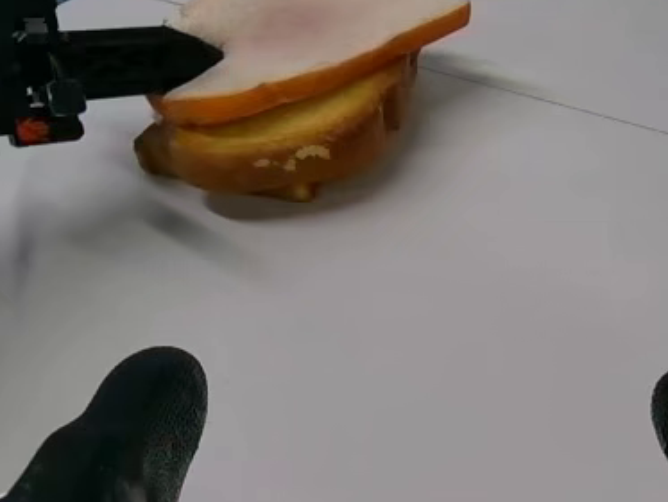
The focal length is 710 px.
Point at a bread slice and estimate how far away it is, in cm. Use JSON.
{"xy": [294, 147], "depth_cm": 27.7}
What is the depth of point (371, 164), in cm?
31.8
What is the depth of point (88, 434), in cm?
7.7
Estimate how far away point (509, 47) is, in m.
0.370
